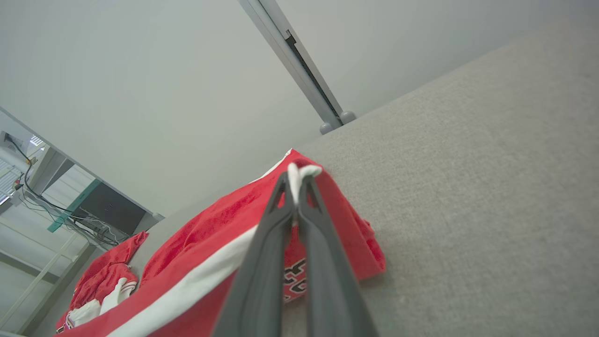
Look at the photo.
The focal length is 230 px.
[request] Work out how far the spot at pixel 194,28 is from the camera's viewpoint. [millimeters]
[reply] approx. 533 millimeters
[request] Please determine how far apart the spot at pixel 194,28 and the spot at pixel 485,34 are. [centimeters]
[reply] approx. 65 centimeters
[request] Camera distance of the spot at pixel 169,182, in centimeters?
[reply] approx. 93 centimeters
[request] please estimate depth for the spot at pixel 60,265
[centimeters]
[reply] approx. 221 centimeters
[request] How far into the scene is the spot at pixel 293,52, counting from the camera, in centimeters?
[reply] approx. 55 centimeters
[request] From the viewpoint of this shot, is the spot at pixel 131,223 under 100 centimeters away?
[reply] no
